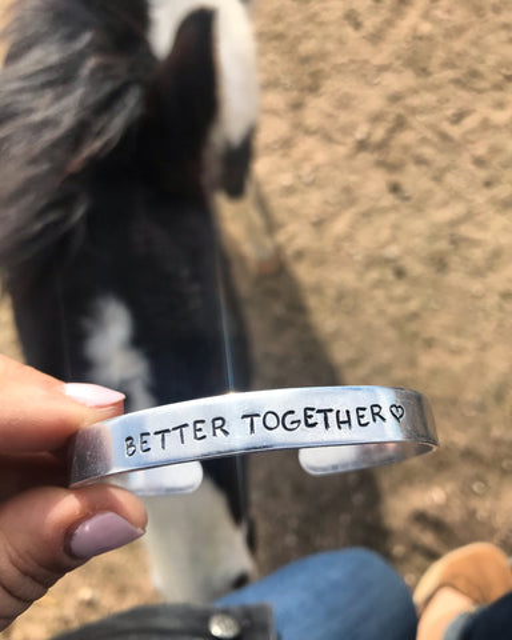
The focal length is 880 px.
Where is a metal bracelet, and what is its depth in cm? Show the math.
Location: (252, 430)
Edge pixels: (71, 454), (431, 416)
Span in the image = √((431 − 71)² + (454 − 416)²) = 362 px
Actual span ≈ 6.2 cm
Distance from the camera = focal length × actual span ÷ span in the image = 880 × 6.2 ÷ 362 = 15.1 cm
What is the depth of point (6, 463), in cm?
21.8
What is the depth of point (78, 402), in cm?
19.5
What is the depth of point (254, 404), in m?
0.148
